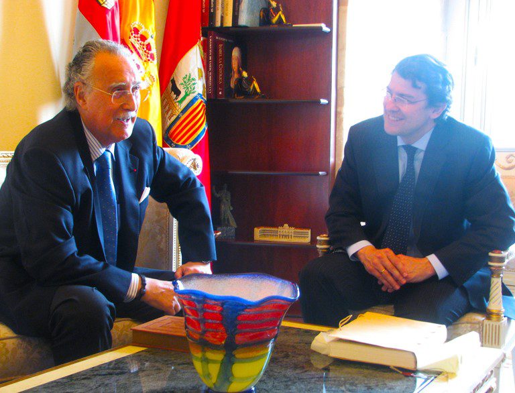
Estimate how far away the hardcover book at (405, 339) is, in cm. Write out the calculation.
Edge pixels: (320, 332), (471, 355)
Physical size ≈ 34.3 cm
Apparent size = √((471 − 320)² + (355 − 332)²) = 153 px
Focal length ≈ 580 px
Depth = focal length × physical size ÷ apparent size = 580 × 34.3 ÷ 153 = 130.0 cm
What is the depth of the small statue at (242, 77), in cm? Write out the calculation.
Edge pixels: (234, 47), (251, 98)
Physical size ≈ 32.1 cm
Apparent size = √((251 − 234)² + (98 − 47)²) = 54 px
Depth = focal length × physical size ÷ apparent size = 580 × 32.1 ÷ 54 = 344.8 cm
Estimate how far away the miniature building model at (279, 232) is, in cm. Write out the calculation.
Edge pixels: (253, 232), (311, 234)
Physical size ≈ 34.9 cm
Apparent size = √((311 − 253)² + (234 − 232)²) = 58 px
Depth = focal length × physical size ÷ apparent size = 580 × 34.9 ÷ 58 = 349.0 cm
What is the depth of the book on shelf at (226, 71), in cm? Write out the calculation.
Edge pixels: (224, 37), (224, 98)
Physical size ≈ 35.4 cm
Apparent size = 98 − 37 = 61 px
Depth = focal length × physical size ÷ apparent size = 580 × 35.4 ÷ 61 = 336.6 cm
